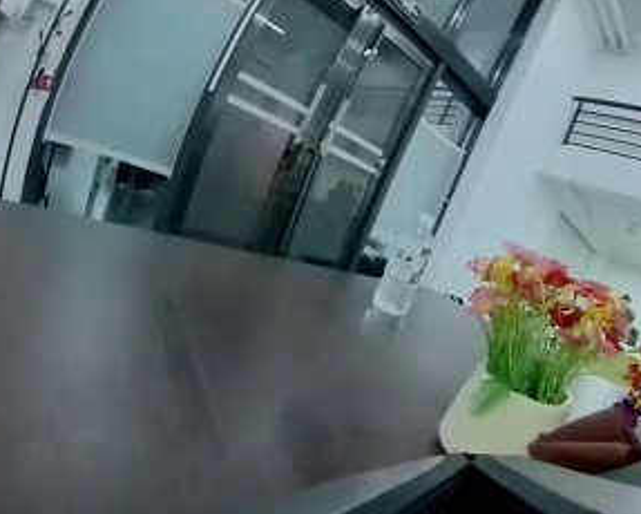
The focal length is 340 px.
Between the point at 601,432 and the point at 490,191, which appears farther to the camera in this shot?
the point at 490,191

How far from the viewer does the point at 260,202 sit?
9.271 feet

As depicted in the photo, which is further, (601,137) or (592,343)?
(601,137)

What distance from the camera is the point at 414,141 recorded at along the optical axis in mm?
3279

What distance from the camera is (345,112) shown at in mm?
2846

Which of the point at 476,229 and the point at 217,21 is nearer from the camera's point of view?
the point at 217,21

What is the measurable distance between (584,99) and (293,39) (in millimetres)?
3930

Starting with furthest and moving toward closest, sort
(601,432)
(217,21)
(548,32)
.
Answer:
(548,32) → (217,21) → (601,432)

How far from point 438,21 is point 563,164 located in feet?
8.10

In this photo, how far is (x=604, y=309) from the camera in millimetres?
189

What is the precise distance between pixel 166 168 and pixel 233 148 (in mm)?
480

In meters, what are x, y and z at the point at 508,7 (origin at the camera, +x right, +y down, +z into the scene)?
(1.897, -3.106, 3.195)

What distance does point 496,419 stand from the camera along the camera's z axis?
21.6cm

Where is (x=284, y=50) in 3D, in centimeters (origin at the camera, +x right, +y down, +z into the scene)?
(-35.4, -151.1, 249.3)

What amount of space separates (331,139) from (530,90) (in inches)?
98.13

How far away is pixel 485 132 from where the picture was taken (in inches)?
135.13

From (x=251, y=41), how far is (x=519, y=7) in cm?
331.6

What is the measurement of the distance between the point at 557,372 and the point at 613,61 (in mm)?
5788

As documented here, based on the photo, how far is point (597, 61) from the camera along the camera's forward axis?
354.3 centimetres

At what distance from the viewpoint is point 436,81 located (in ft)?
9.85

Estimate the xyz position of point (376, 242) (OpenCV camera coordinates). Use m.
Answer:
(0.553, -0.153, 3.483)

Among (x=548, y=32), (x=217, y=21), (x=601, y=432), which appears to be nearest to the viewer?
(x=601, y=432)

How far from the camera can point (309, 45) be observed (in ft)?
8.36
